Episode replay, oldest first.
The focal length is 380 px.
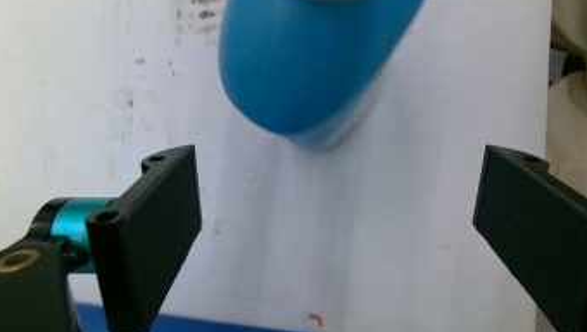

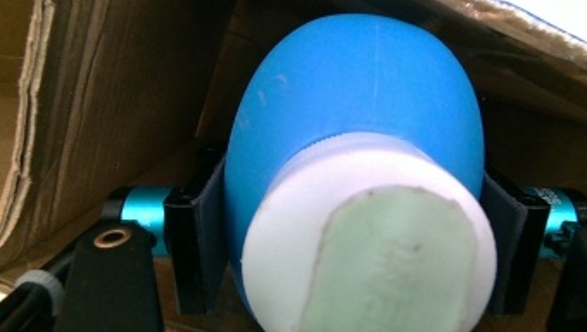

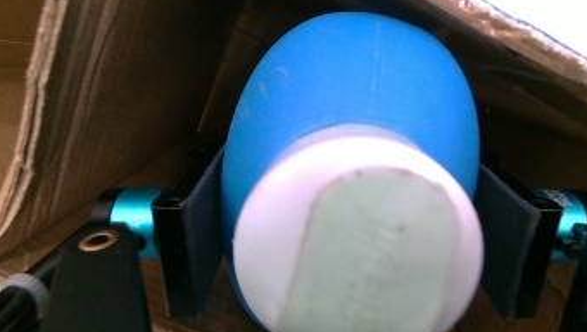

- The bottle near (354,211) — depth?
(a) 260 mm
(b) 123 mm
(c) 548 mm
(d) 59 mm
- d
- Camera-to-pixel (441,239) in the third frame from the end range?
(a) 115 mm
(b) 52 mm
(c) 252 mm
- c
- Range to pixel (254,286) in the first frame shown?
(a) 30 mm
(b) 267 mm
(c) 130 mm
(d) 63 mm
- b
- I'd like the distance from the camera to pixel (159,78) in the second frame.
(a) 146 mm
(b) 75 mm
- a
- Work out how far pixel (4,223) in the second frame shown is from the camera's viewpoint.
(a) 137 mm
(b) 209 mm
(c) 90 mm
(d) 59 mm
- c
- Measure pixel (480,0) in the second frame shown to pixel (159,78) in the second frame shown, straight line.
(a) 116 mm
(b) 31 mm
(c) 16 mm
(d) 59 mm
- a
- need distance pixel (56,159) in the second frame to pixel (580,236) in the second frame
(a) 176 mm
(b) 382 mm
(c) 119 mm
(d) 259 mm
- c
